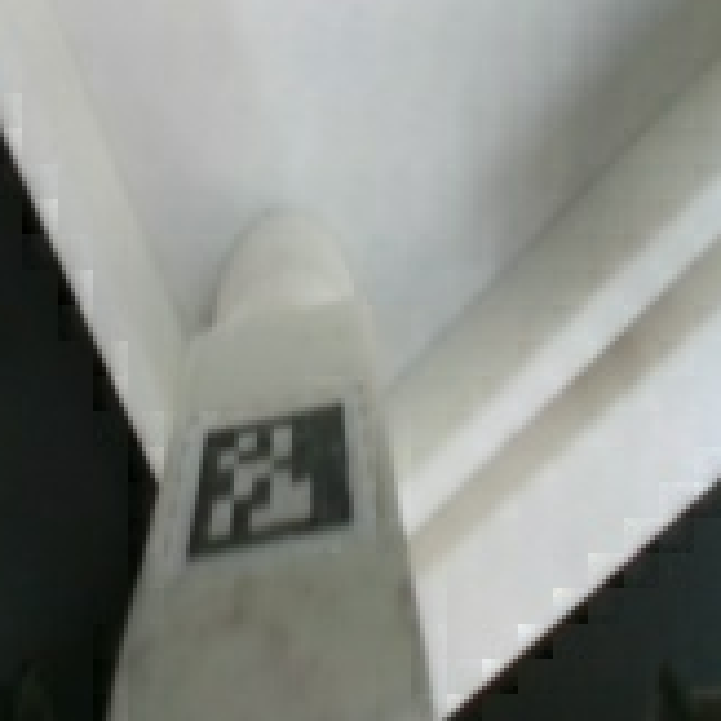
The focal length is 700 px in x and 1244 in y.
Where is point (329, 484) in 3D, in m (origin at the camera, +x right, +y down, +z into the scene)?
(-0.004, 0.009, 0.089)

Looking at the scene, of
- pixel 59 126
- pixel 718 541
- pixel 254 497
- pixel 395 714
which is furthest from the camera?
pixel 718 541

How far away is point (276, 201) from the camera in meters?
0.154

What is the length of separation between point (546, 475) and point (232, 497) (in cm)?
7.9

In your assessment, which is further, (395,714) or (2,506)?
(2,506)

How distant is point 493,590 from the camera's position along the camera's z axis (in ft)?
0.492

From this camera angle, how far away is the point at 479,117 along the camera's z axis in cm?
15.7

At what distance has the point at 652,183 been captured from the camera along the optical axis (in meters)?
0.151

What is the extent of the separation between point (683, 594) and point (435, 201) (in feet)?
0.307

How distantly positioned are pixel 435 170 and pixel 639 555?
8.1cm

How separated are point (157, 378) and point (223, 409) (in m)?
0.032

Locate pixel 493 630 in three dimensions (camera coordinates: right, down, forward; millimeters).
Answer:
(28, 33, 152)

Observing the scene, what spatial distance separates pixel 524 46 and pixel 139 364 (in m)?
0.090

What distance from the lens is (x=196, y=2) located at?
143 mm

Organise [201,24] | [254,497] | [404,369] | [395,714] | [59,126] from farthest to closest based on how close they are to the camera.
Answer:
1. [404,369]
2. [201,24]
3. [59,126]
4. [254,497]
5. [395,714]

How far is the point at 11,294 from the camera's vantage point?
151 millimetres

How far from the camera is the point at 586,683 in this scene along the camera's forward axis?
0.634 ft

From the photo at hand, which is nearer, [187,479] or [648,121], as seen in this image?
[187,479]

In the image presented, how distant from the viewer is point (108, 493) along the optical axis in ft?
0.538

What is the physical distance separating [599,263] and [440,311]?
3.5 centimetres

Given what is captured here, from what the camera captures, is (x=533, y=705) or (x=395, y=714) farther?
(x=533, y=705)

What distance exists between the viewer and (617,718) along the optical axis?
0.648 feet

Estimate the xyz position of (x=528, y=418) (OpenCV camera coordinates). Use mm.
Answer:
(34, 7, 143)
